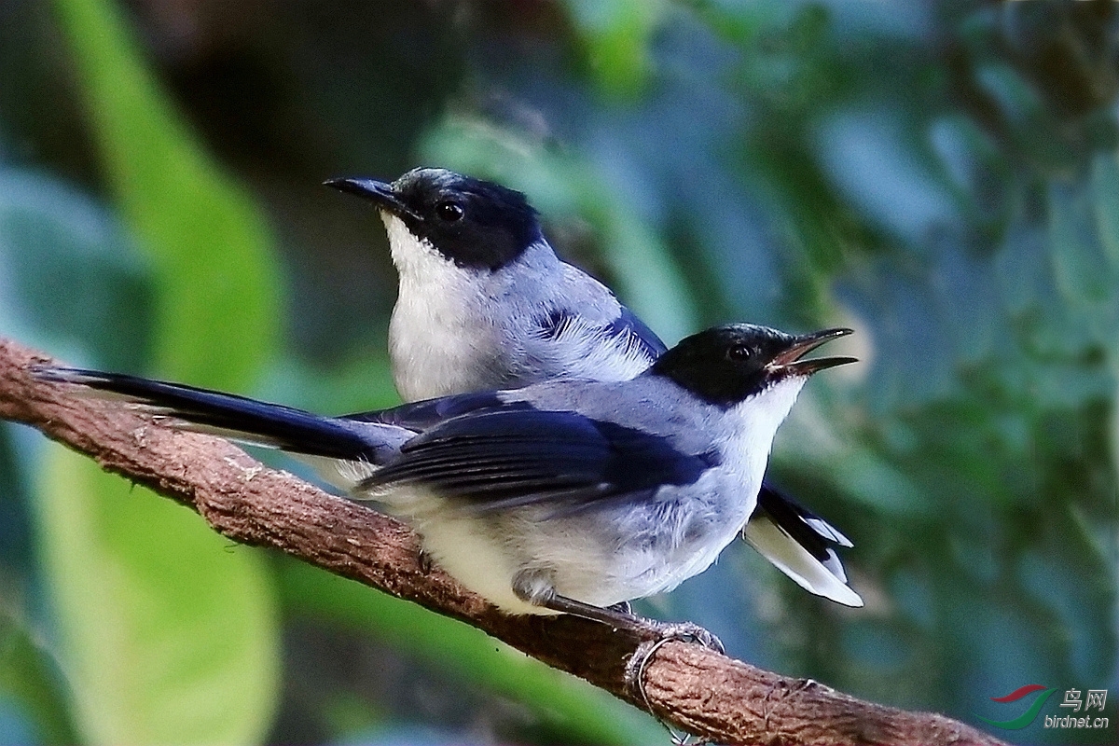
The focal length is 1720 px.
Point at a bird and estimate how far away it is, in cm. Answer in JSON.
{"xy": [548, 464], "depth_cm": 41.7}
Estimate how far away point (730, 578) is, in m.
0.595
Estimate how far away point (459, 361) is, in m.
0.452
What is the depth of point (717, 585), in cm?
59.2
